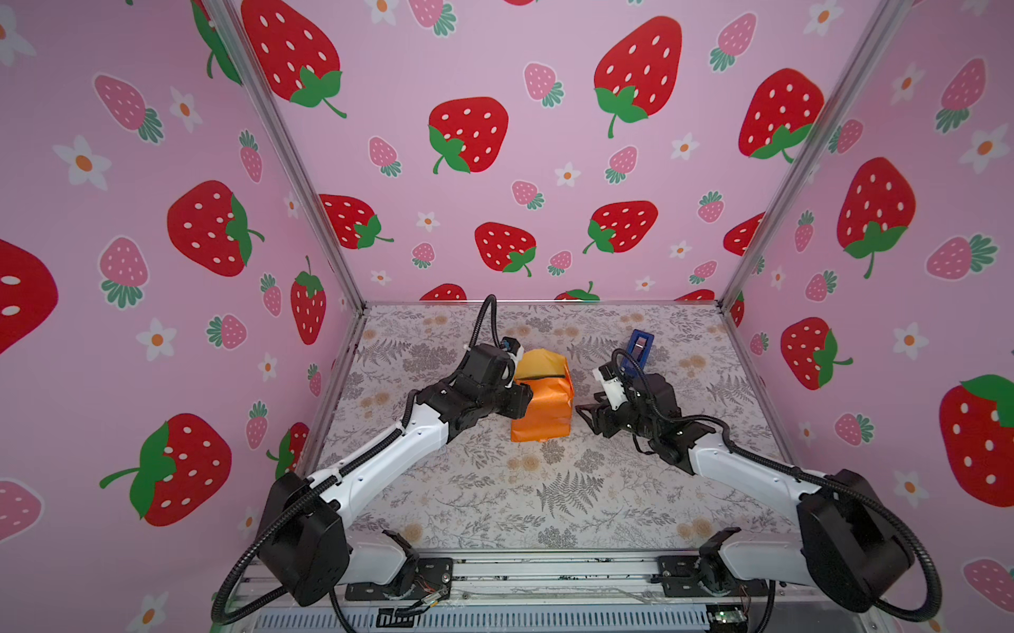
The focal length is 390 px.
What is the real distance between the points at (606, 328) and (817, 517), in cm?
78.9
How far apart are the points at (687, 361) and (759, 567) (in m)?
0.61
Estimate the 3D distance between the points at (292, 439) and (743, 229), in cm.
130.0
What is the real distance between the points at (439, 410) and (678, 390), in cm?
72.3
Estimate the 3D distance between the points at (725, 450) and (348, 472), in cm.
52.1
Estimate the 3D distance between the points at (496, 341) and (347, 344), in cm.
69.3
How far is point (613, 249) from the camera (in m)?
1.13
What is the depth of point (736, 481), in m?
0.55
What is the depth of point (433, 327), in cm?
117.8
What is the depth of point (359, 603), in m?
0.74
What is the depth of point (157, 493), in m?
0.58
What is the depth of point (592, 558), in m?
0.79
